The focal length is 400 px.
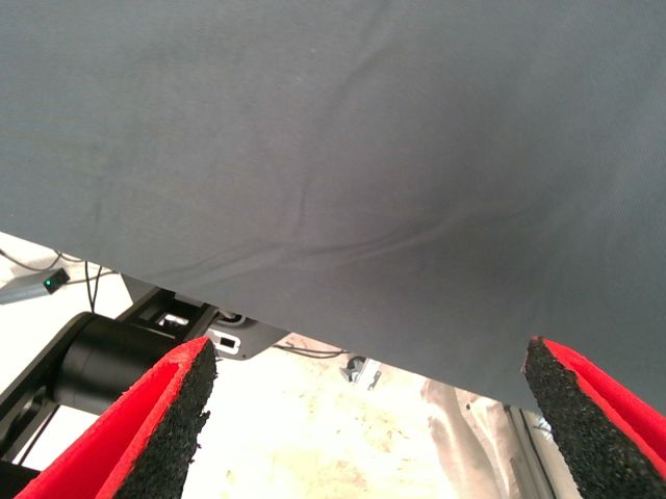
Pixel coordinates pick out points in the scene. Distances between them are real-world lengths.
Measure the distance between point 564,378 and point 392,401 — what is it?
180.3 cm

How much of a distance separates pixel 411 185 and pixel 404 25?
79 mm

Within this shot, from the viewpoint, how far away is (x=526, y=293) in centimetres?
25.2

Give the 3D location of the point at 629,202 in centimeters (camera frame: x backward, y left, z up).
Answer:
(-22.0, -16.2, 3.0)

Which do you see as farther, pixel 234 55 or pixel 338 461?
pixel 338 461

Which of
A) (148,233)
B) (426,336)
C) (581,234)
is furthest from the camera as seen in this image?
(426,336)

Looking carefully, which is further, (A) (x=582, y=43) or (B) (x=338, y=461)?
(B) (x=338, y=461)

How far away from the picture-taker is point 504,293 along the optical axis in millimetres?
254

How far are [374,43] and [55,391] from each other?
0.57 metres

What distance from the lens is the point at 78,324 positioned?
1.747 feet

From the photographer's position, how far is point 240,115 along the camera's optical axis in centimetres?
21.2

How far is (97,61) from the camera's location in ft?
0.66

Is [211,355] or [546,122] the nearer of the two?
[211,355]

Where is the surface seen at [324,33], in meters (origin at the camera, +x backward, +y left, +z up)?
(-0.191, 0.006, 0.107)

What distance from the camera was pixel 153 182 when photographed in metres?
0.23

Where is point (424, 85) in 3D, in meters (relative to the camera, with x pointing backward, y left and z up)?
(-0.199, -0.043, 0.085)

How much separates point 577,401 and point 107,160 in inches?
9.79

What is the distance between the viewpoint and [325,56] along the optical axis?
19.5cm

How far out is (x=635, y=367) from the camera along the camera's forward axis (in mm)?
273

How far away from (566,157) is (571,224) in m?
0.04

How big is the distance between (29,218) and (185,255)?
99 mm

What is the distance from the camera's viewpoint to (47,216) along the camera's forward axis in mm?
248

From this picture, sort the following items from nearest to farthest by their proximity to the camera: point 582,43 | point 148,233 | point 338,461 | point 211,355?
point 211,355 → point 582,43 → point 148,233 → point 338,461
